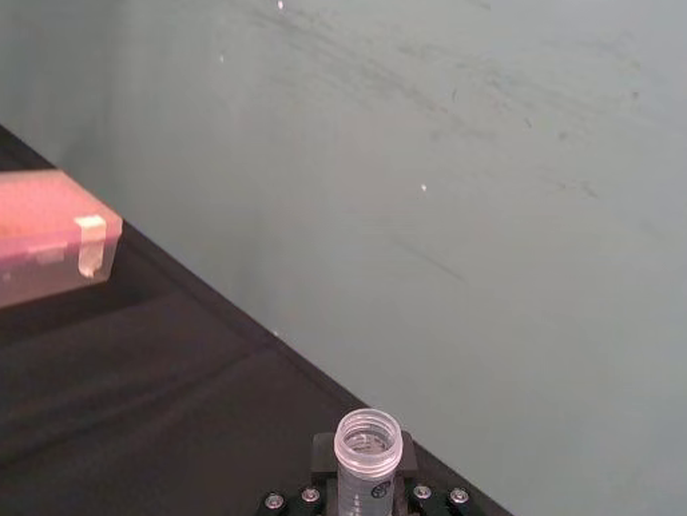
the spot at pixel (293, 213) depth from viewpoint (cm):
83.7
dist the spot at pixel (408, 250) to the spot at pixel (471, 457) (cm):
32.4
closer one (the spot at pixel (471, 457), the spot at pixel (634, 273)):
spot at pixel (634, 273)
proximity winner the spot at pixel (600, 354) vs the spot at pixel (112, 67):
spot at pixel (600, 354)
